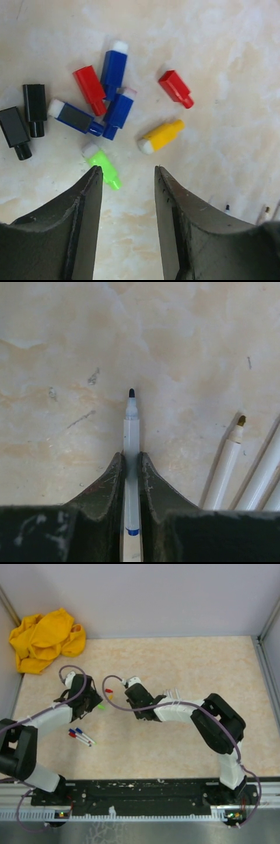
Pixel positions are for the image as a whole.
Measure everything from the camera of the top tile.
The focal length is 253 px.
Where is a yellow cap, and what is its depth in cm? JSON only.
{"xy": [160, 135], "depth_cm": 19.9}
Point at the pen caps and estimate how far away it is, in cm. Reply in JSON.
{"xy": [119, 110], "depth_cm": 18.0}
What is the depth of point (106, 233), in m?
0.207
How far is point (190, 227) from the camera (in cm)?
6.7
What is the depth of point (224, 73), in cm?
22.9
